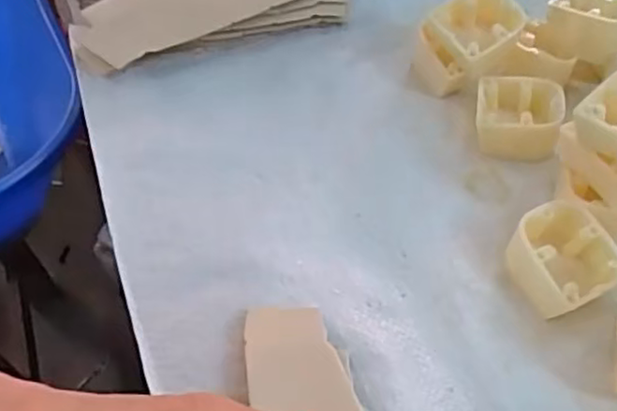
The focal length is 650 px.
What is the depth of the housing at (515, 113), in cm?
43.3
